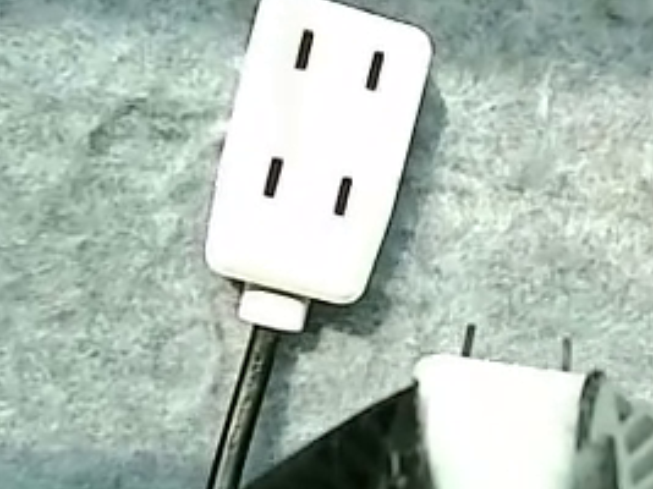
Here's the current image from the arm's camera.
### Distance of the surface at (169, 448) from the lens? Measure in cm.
~21.1 cm.

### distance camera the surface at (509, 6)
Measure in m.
~0.205 m.

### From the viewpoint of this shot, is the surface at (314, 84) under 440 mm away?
Yes.

